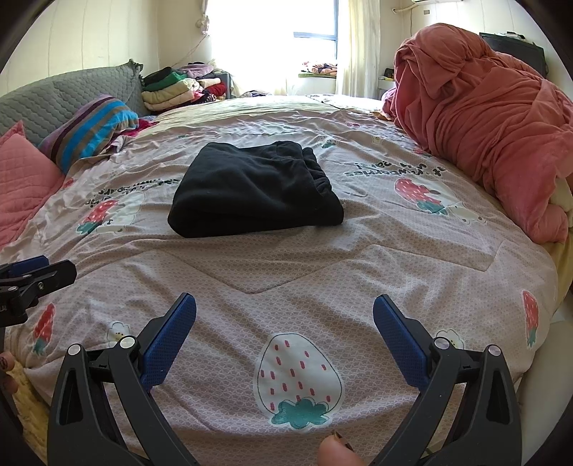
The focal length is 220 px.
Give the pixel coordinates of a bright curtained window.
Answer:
(316,39)

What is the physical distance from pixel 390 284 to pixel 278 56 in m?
3.08

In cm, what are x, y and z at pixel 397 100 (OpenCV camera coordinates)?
(33.6, -40.1, 50.1)

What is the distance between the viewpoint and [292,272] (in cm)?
20.0

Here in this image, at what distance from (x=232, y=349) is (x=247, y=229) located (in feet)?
0.44

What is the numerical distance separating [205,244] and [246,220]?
0.05 m

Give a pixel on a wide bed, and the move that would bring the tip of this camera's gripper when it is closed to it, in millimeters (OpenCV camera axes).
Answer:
(287, 258), offset (1, -14, 84)

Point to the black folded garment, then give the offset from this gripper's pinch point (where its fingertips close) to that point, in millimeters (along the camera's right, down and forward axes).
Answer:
(250, 193), offset (-37, -81, 101)

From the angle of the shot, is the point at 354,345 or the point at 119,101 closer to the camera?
the point at 354,345

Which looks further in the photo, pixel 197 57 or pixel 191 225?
pixel 197 57

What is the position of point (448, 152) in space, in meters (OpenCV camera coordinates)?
(0.459, -0.232, 0.457)

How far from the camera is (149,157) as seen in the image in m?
0.52

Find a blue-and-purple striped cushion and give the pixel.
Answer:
(89, 125)

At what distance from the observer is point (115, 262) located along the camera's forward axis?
8.31 inches

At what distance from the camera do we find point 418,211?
279mm

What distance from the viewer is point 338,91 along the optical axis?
93.98 inches

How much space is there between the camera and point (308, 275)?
197mm

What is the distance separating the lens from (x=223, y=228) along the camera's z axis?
9.45 inches

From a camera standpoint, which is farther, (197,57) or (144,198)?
(197,57)

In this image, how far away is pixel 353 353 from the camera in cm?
13.6

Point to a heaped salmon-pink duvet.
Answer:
(483, 125)

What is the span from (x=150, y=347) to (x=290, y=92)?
3.03 meters

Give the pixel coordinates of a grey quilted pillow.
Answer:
(64, 100)
